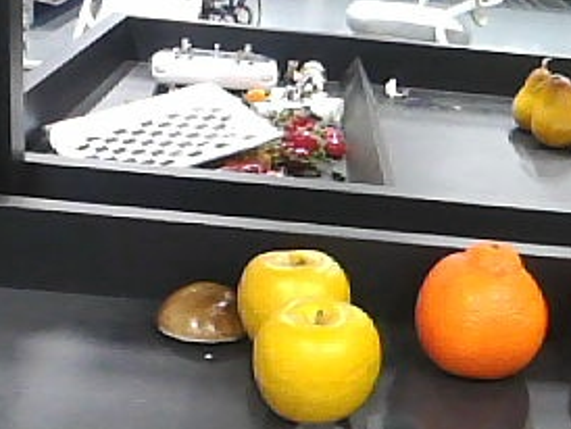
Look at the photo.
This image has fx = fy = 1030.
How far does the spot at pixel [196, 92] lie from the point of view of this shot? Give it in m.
Its depth is about 1.264m.
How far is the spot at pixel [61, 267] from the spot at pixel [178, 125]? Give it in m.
Estimated: 0.379m.
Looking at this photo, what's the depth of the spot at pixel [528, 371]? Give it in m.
Estimated at 0.760m.
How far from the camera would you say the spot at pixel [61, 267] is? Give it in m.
Depth: 0.826m.
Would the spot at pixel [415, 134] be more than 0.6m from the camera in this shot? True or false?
True
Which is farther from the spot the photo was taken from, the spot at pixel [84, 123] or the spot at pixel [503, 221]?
That would be the spot at pixel [84, 123].
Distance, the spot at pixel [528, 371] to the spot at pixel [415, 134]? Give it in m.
I get 0.643m.
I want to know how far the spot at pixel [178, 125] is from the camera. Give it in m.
Somewhere near 1.173m.
